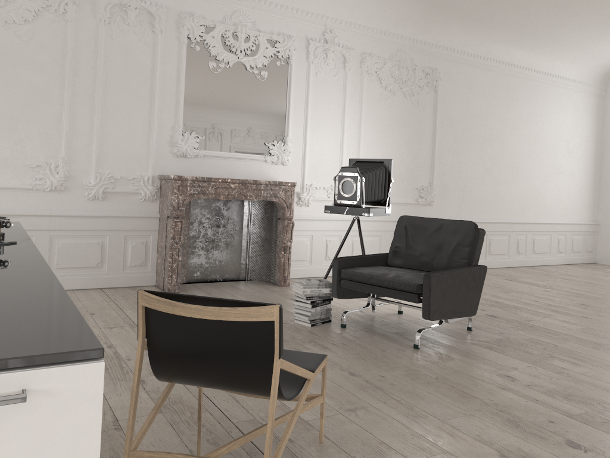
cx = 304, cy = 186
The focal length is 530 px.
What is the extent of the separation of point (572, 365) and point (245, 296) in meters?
3.13

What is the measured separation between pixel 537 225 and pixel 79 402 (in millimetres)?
9641

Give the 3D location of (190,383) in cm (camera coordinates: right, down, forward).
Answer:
(-44, 75, 203)

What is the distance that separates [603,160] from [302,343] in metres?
8.88

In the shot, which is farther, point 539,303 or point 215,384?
point 539,303

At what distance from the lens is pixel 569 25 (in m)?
7.92

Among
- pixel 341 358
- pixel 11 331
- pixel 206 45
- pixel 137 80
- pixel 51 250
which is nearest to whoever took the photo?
pixel 11 331

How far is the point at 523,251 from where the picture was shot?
363 inches

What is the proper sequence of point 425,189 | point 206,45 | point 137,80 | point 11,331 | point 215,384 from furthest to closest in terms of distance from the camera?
point 425,189 > point 206,45 > point 137,80 > point 215,384 > point 11,331

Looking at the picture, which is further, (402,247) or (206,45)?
(206,45)

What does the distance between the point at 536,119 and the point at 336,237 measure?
15.3 ft

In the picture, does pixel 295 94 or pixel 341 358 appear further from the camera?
pixel 295 94

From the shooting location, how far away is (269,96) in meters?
6.59

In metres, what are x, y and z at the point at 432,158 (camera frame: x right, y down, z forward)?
(1.95, -0.43, 8.05)

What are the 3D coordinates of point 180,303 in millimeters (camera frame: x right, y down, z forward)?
(-435, 405, 1835)

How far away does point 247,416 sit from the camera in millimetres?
2678

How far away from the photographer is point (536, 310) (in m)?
5.63

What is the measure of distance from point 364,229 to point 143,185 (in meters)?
3.13

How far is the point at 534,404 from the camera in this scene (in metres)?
3.03

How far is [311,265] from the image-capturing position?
6.96 meters

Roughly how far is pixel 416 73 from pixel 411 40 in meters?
0.48

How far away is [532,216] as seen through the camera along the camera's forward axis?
368 inches

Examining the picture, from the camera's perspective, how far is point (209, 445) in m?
2.36
